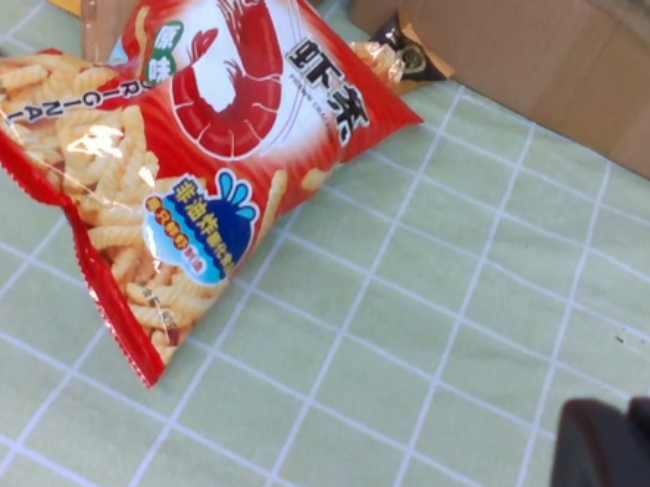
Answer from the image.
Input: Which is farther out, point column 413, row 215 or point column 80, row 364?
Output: Point column 413, row 215
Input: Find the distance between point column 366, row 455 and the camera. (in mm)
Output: Roughly 390 mm
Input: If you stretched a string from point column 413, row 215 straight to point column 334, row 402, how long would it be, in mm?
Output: Roughly 126 mm
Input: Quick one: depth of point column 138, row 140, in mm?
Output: Roughly 376 mm
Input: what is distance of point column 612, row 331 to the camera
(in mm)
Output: Roughly 464 mm
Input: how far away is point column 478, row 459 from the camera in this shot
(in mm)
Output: Roughly 401 mm
